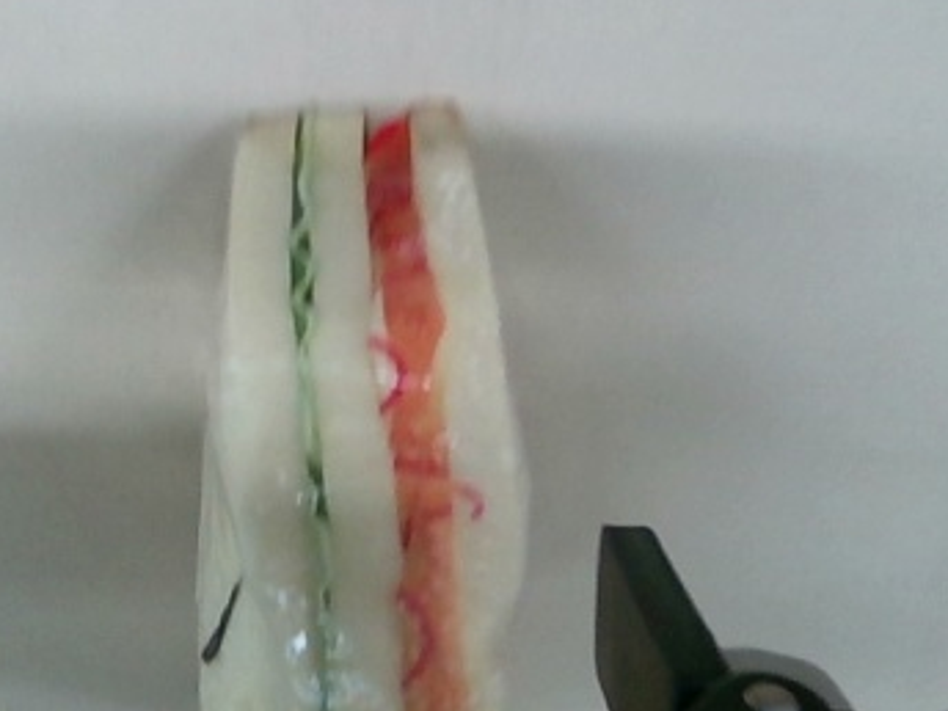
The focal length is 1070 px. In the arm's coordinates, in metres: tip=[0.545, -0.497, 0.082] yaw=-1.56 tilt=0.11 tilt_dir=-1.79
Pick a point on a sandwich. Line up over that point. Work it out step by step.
Sandwich: pixel (359, 461)
Where the gripper would land: (291, 539)
Gap right in the image ~ 0.010 m
Gap up in the image ~ 0.012 m
Image right, in the arm's axes = (cos(yaw), sin(yaw)) = (cos(-1.56), sin(-1.56)) = (0.011, -1.000)
Image up, in the arm's axes = (-sin(yaw), cos(yaw)) = (1.000, 0.011)
Move = gap right * image right + gap up * image up = 0.010 * (0.011, -1.000) + 0.012 * (1.000, 0.011) = (0.012, -0.010) m
Goal = tip + move = (0.545, -0.497) + (0.012, -0.010) = (0.557, -0.507) m
Distance to move = sqrt(0.012**2 + (-0.010)**2) = 0.016 m
Lined up to begin with (within 0.02 m)? 0.016 < 0.02, so yes
